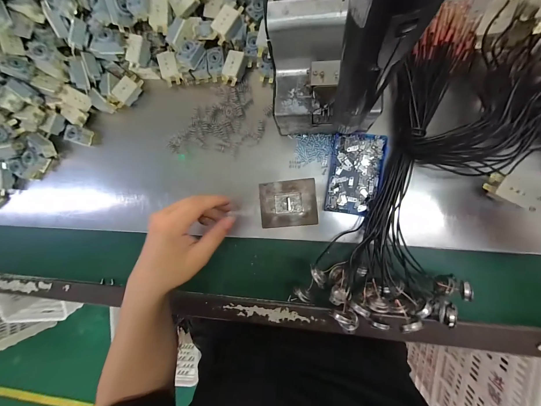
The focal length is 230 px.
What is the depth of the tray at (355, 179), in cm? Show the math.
Opposite edges: (361, 133), (349, 214)
Real span: about 11.6 cm
Span in the image = sqrt((361 - 349)^2 + (214 - 133)^2) = 82 px
Distance from the camera = focal length * real span / span in the image = 230 * 11.6 / 82 = 32.5 cm
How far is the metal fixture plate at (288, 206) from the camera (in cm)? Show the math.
Opposite edges: (260, 206), (316, 201)
Real span: about 8.2 cm
Span in the image = sqrt((316 - 260)^2 + (206 - 201)^2) = 56 px
Distance from the camera = focal length * real span / span in the image = 230 * 8.2 / 56 = 33.7 cm
